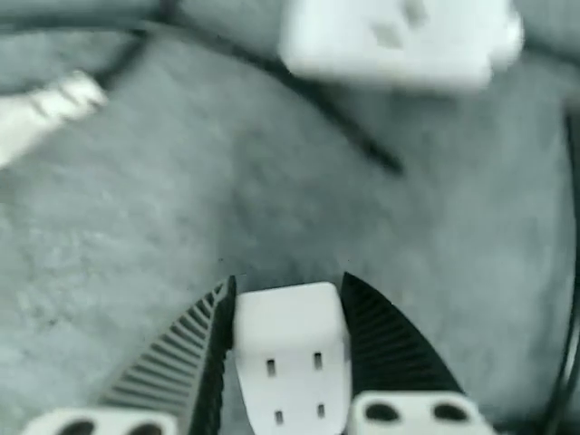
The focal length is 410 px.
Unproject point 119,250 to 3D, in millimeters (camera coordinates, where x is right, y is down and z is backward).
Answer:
(-49, 11, -118)

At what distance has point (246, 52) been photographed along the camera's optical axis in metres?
0.098

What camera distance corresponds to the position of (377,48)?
0.098 meters

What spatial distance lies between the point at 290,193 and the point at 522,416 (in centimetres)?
11.5

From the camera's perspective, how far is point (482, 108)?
103 millimetres

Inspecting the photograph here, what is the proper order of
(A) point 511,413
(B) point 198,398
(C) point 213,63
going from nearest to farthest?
(B) point 198,398, (C) point 213,63, (A) point 511,413

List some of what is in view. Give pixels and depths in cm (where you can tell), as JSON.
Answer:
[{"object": "white plug", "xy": [45, 107], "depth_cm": 10.3}, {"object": "white outlet socket", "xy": [292, 359]}]

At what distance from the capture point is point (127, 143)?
10.6 centimetres

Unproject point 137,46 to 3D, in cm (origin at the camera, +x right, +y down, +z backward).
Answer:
(-3.6, -3.9, -9.8)

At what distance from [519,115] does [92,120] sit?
108mm

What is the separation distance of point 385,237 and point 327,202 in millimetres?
20

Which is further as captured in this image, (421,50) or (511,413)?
(511,413)

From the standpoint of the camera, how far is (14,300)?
4.89 inches

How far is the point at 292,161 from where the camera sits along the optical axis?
10.7 centimetres

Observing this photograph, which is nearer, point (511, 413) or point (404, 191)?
point (404, 191)

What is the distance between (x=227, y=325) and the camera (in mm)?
104

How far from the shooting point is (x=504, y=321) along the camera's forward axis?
12.6cm

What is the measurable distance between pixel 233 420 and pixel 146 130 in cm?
10.2
